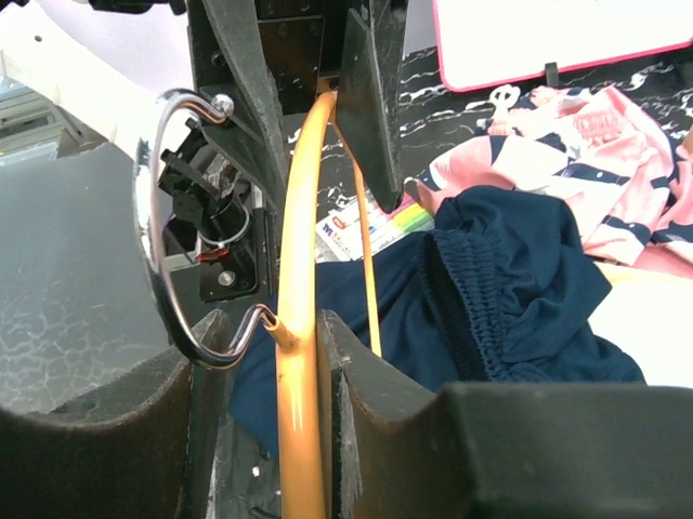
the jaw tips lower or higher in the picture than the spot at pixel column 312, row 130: Lower.
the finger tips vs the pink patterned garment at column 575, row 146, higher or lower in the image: Lower.
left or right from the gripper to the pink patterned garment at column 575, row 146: Right.
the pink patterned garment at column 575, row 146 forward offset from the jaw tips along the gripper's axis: 299 mm.
